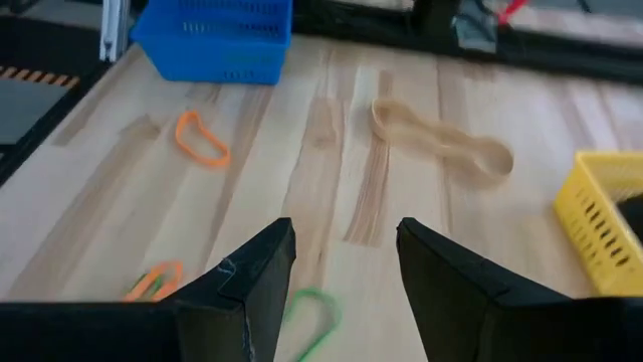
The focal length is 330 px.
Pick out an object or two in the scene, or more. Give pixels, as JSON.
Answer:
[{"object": "green rubber band", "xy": [312, 321]}]

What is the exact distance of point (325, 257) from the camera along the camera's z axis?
9.91 inches

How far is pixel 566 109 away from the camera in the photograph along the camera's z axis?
378mm

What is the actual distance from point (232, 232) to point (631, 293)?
0.286 meters

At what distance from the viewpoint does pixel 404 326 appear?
22.5cm

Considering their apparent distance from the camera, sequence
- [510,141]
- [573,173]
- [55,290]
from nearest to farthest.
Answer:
1. [55,290]
2. [573,173]
3. [510,141]

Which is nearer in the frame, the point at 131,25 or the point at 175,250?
the point at 175,250

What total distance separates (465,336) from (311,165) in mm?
244

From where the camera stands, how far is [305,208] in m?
0.276

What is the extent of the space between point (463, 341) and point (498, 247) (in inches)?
9.06

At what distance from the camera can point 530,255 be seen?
10.38 inches

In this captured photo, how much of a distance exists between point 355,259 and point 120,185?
0.207 m

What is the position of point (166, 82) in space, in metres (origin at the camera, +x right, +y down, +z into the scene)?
(-0.171, -0.106, 0.361)

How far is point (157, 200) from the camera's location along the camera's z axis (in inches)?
10.67

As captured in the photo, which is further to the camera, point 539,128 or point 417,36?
point 417,36

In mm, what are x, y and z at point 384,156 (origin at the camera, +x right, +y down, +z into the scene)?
(62, -21, 317)

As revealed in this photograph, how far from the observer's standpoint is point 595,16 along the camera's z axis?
0.517m

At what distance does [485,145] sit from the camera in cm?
32.3
